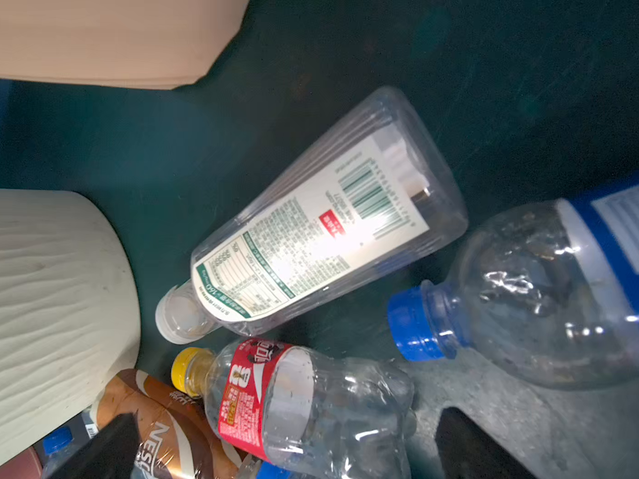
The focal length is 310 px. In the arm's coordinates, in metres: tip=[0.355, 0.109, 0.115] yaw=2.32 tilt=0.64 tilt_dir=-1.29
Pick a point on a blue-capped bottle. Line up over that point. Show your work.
Blue-capped bottle: at (549, 294)
Spot straight below the gripper: (371, 313)
Offset right in the image ~ 0.067 m
Offset up in the image ~ 0.037 m
Image right, in the arm's axes = (cos(yaw), sin(yaw)) = (cos(2.32), sin(2.32)) = (-0.681, 0.732)
Image up, in the arm's axes = (-sin(yaw), cos(yaw)) = (-0.732, -0.681)
Move = offset right * image right + offset up * image up = 0.067 * (-0.681, 0.732) + 0.037 * (-0.732, -0.681) = (-0.073, 0.024) m
New position = tip + move = (0.355, 0.109) + (-0.073, 0.024) = (0.282, 0.133) m
Distance to move = sqrt((-0.073)**2 + 0.024**2) = 0.077 m
Lined up to begin with (within 0.02 m)? 0.077 >= 0.02, so no
